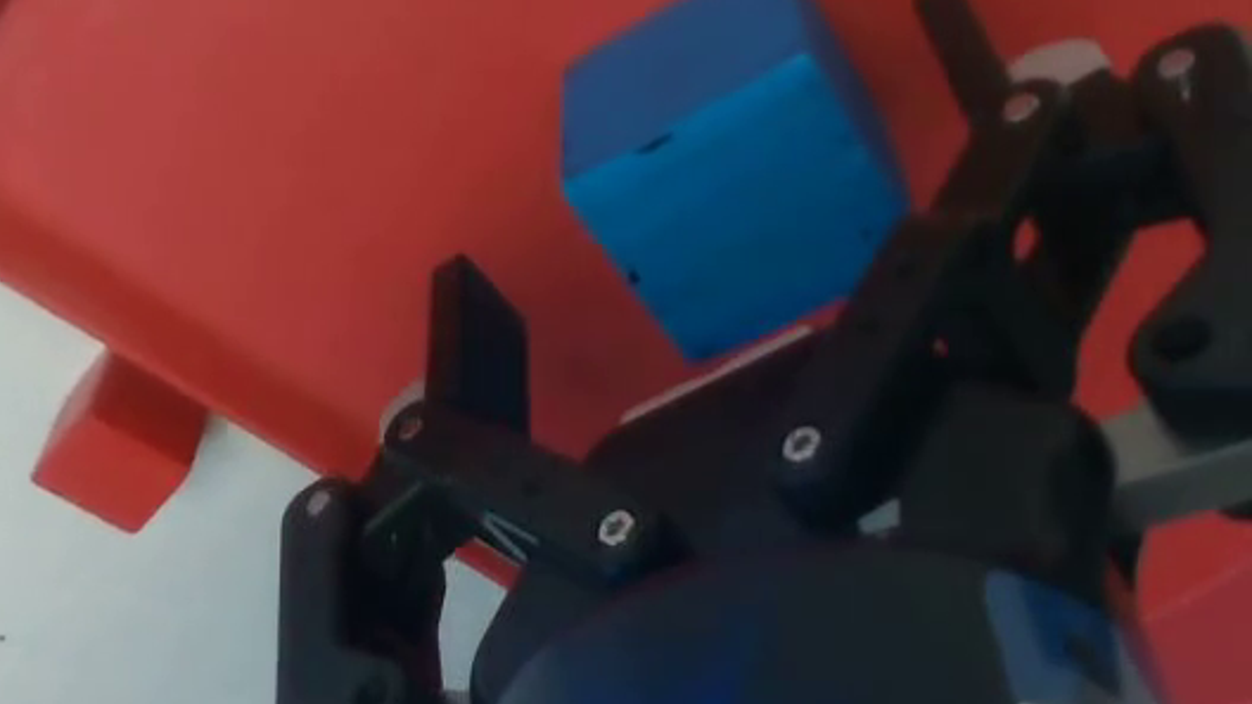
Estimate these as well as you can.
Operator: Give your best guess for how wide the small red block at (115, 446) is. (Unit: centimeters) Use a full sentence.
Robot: Width-wise, the small red block at (115, 446) comes in at 3.4 cm.
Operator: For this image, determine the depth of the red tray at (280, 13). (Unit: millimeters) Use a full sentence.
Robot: The red tray at (280, 13) lies at roughly 289 mm from the camera.
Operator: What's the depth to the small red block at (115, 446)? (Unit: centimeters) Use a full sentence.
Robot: The small red block at (115, 446) has a depth from the camera of 32.9 cm.
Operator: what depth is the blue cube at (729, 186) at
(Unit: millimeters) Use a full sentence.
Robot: The blue cube at (729, 186) is at a depth of 235 mm.
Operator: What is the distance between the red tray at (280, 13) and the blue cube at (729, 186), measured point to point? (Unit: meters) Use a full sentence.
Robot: Measured in 3D, the distance from the red tray at (280, 13) to the blue cube at (729, 186) is 0.106 m.
